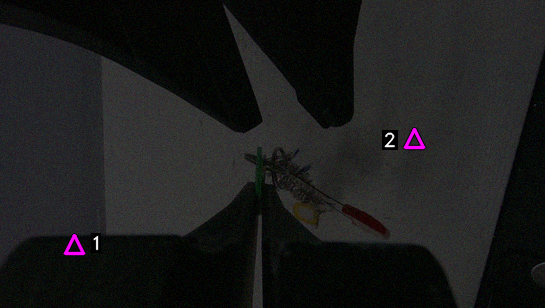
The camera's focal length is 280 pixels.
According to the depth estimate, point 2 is 0.32 m from the camera.
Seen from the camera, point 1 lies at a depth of 0.03 m.
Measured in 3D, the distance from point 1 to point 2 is 0.35 m.
